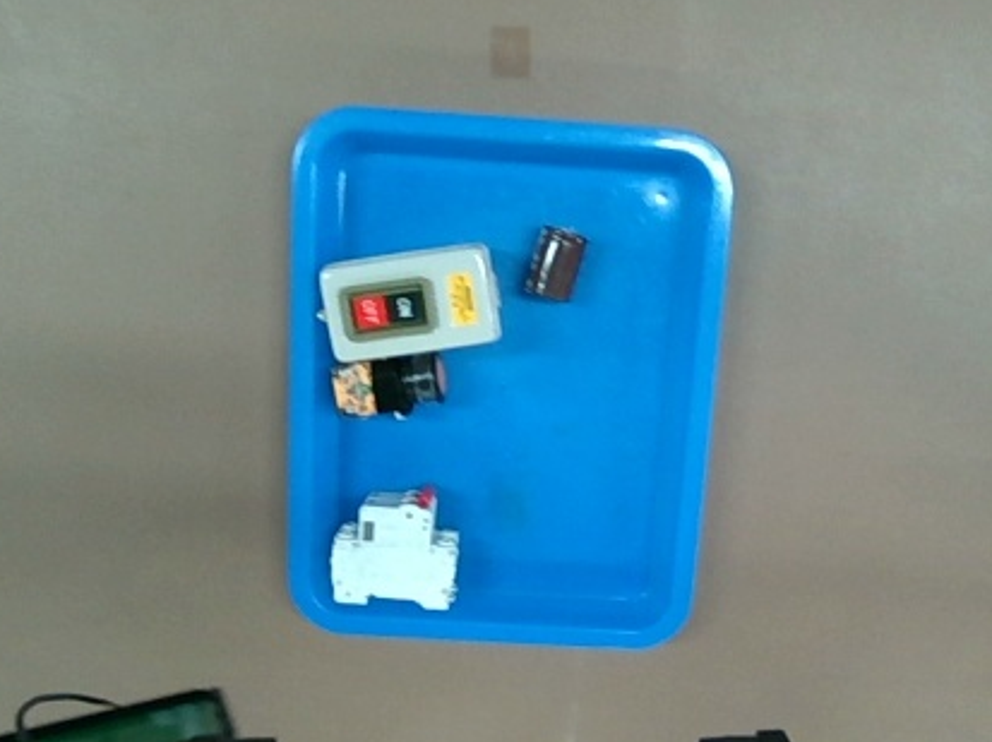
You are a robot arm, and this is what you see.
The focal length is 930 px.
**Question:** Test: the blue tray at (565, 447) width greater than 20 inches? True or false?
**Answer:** false

